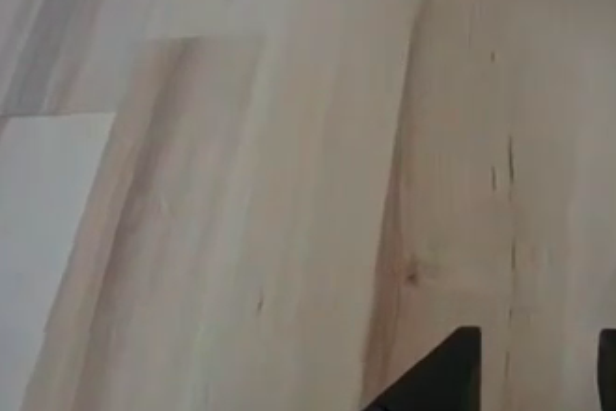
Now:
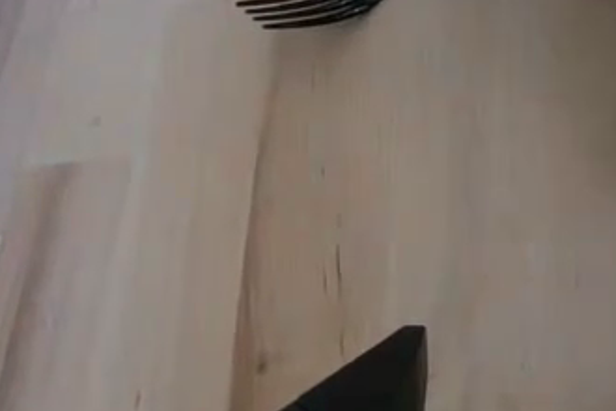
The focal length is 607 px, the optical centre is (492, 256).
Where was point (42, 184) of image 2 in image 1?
[162, 59]
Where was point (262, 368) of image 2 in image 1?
[412, 280]
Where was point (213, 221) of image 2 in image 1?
[358, 107]
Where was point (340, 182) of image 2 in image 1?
[514, 70]
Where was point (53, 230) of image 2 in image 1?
[172, 110]
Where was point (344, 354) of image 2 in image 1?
[517, 269]
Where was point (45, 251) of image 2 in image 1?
[163, 132]
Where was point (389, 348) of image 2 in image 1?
on the gripper
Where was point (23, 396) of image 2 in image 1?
[130, 290]
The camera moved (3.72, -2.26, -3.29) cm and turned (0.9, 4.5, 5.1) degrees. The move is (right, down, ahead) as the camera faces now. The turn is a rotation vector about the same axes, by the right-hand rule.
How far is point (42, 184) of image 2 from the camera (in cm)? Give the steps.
In image 1: (162, 59)
Lens distortion: too large to triangulate
Depth by eye ≈ 21.1 cm
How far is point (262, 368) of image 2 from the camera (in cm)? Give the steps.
In image 1: (412, 280)
Lens distortion: small
Without the rotation = (412, 280) rotated by (-0.9, -4.5, -5.1) degrees = (366, 299)
Parallax in x = 366 − 262 = 104 px
Pixels from centre = 366 − 492 = -126 px
Depth = (focal length × move right − pixels from centre × move ahead) ÷ parallax = (607 × 3.72 − (-126) × (-3.29)) ÷ 104 = (2258.04 − 414.54) ÷ 104 = 1843.5 ÷ 104 = 17.7 cm
